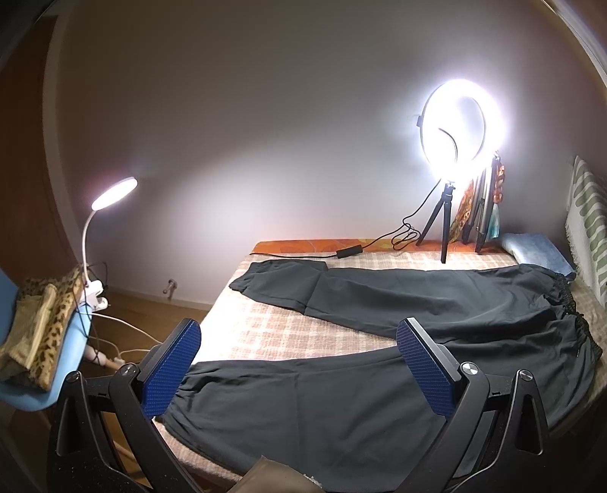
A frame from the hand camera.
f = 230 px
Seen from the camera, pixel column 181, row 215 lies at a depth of seventy-one centimetres.
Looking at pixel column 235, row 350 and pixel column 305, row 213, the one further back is pixel column 305, row 213.
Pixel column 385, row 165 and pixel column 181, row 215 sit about sixty-five centimetres from each other.
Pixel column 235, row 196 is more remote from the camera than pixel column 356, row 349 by thirty-three centimetres.
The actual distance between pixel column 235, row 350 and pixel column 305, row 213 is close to forty-three centimetres.
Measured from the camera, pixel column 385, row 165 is fifty-five centimetres away.
